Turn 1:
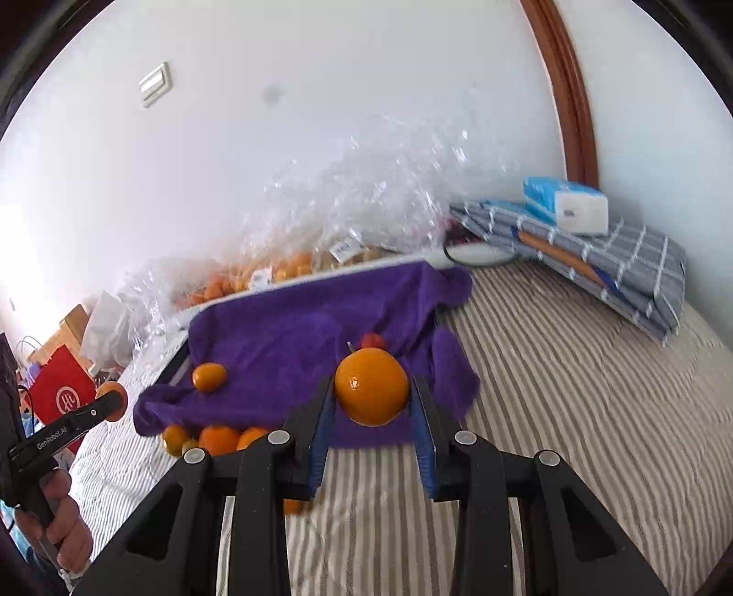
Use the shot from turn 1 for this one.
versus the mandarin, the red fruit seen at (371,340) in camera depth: farther
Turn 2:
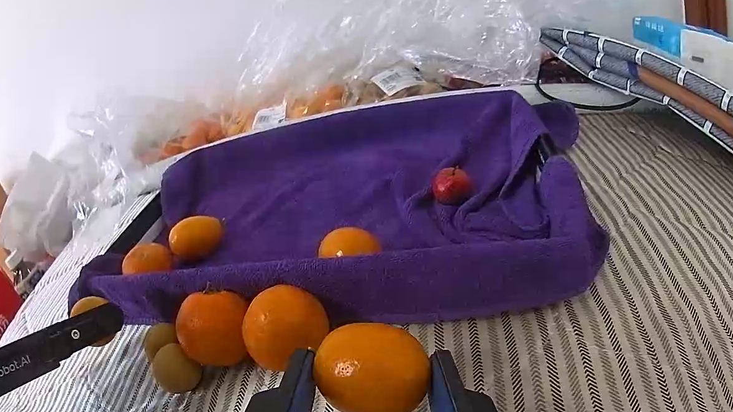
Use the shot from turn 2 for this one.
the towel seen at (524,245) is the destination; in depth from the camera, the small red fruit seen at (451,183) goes closer
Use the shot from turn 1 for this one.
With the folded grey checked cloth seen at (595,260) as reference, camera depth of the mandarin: closer.
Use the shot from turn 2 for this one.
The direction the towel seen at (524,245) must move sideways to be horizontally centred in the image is left.
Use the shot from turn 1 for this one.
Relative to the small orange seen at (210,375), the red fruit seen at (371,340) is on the right in the image.
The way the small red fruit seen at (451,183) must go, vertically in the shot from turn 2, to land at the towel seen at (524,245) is down.
